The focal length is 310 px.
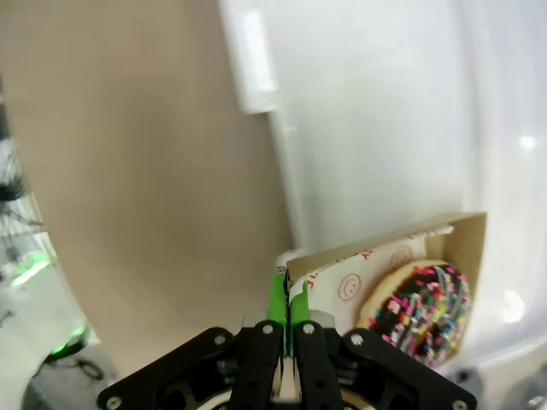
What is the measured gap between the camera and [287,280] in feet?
0.455

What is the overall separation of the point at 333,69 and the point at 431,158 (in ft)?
0.311

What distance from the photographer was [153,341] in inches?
11.67

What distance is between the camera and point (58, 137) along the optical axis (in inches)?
8.55

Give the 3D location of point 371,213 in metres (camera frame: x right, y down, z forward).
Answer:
(0.072, 0.001, 0.223)

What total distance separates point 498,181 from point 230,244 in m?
0.226

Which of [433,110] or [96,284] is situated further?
[96,284]

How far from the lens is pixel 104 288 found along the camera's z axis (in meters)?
0.274

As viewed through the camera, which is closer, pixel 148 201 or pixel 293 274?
pixel 293 274

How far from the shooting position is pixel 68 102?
0.676 feet

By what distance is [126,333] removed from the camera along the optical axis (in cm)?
29.6

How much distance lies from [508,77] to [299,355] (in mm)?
244

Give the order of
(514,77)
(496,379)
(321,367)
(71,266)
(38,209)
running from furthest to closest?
1. (496,379)
2. (71,266)
3. (38,209)
4. (514,77)
5. (321,367)

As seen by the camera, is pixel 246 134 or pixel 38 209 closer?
pixel 246 134

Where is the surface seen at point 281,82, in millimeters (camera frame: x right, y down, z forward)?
(5, -84, 190)

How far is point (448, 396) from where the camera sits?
0.213 ft

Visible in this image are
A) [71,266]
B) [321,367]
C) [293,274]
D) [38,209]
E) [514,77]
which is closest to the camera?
[321,367]

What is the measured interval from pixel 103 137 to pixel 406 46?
235 millimetres

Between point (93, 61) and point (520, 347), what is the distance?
0.527 metres

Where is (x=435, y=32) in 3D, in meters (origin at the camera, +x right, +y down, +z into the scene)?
(0.112, -0.125, 0.171)

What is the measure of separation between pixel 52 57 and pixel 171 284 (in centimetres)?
22.9

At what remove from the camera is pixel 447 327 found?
182mm

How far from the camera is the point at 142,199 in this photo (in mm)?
235
